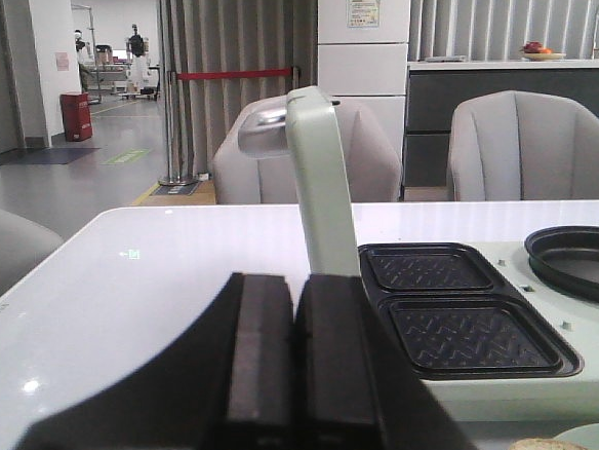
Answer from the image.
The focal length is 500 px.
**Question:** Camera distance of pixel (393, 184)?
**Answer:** 1.283 meters.

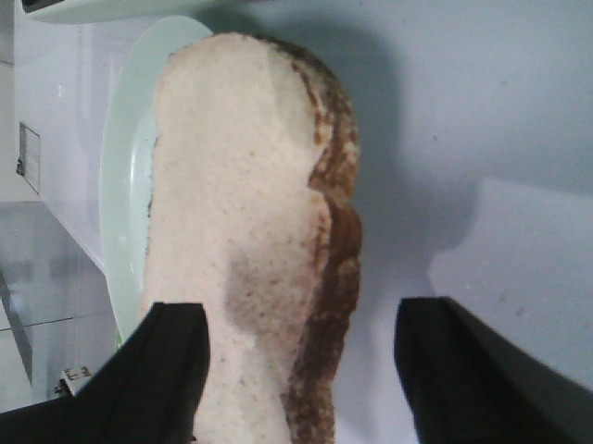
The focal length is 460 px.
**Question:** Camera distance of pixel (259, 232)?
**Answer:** 0.133 meters.

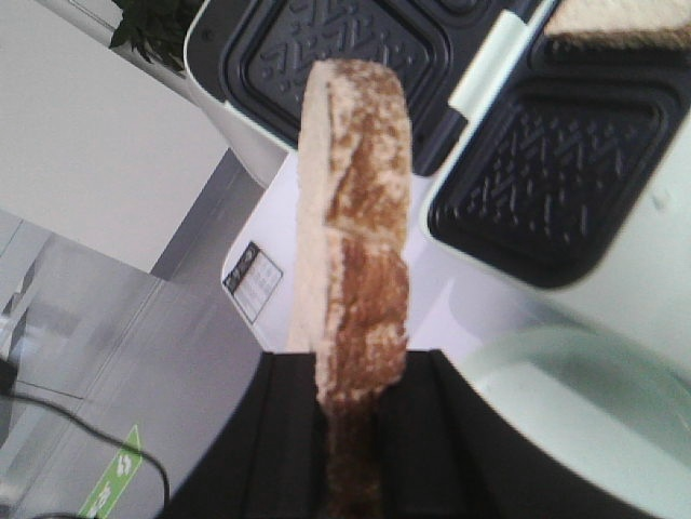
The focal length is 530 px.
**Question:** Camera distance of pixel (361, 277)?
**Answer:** 0.102 meters.

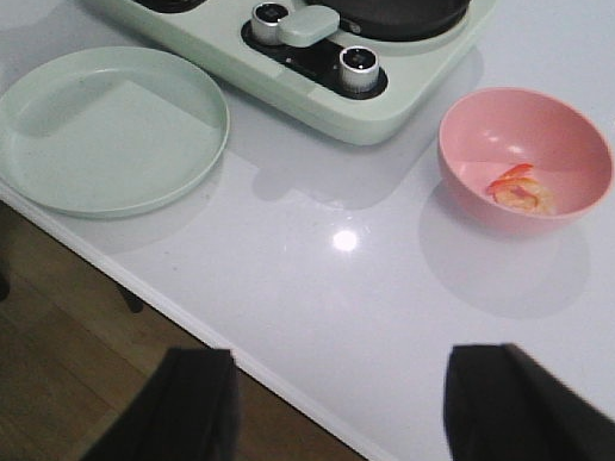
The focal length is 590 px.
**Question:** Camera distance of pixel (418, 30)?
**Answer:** 0.491 meters.

